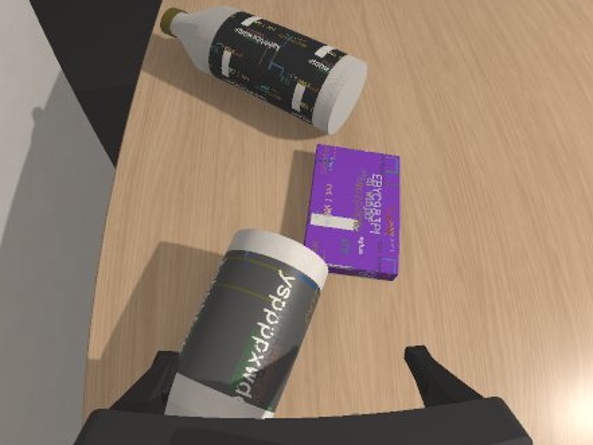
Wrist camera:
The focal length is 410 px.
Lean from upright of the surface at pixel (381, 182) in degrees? 90°
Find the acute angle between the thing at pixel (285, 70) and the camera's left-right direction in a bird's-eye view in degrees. 33°
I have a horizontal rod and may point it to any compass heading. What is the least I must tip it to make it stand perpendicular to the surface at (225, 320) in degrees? 72°
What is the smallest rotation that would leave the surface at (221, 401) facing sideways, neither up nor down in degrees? 81°
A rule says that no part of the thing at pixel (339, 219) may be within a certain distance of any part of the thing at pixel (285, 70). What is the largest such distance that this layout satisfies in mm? 11 millimetres
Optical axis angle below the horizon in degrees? 64°
